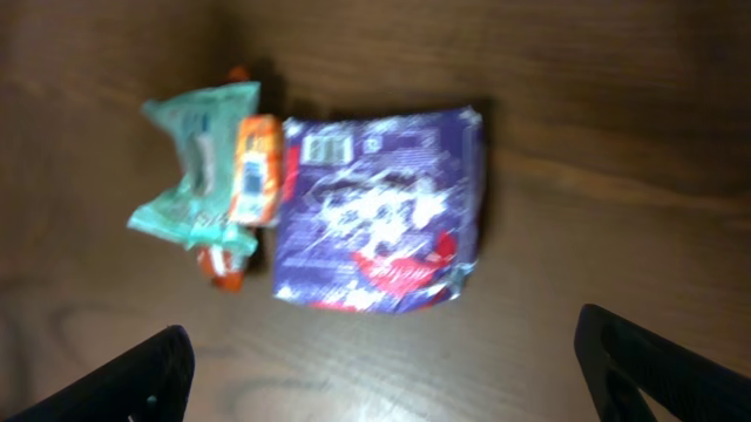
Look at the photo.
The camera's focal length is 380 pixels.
> Does a push to the left in the image carry the teal packet at x=183, y=217 away from or toward the purple foil packet at x=377, y=230?
away from
> If an object sitting exactly at the photo's centre swapped places with the teal packet at x=183, y=217, which way would the teal packet at x=183, y=217 move, right or left?
right
